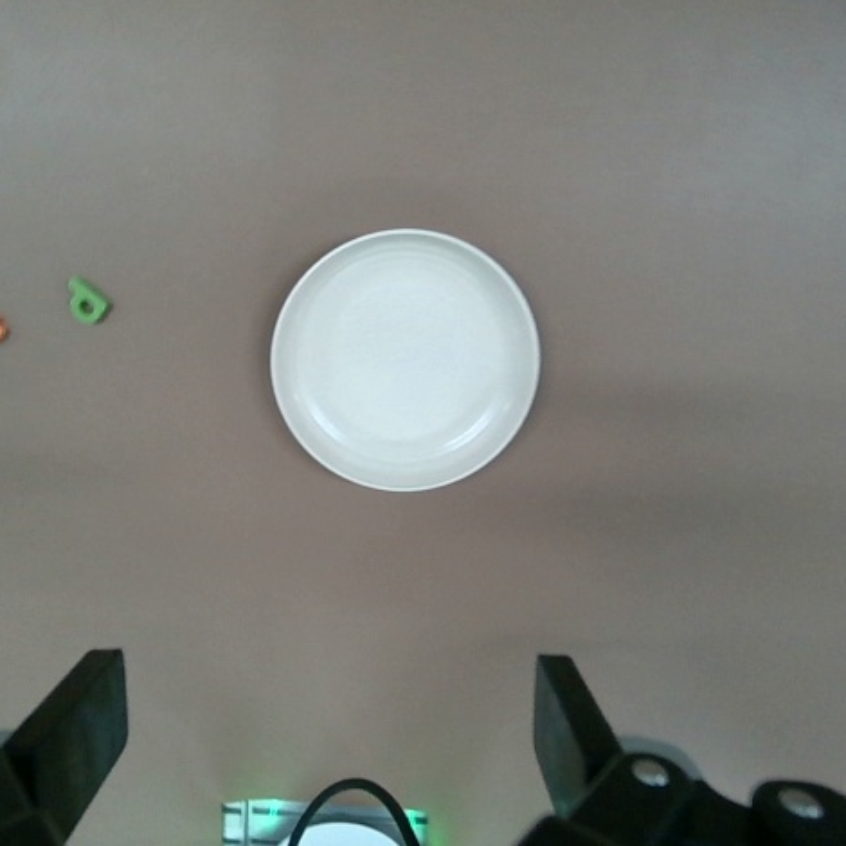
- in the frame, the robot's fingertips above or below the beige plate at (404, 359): below
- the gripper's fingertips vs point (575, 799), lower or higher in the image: higher
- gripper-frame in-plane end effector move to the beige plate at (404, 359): 0.031 metres right / 0.060 metres up
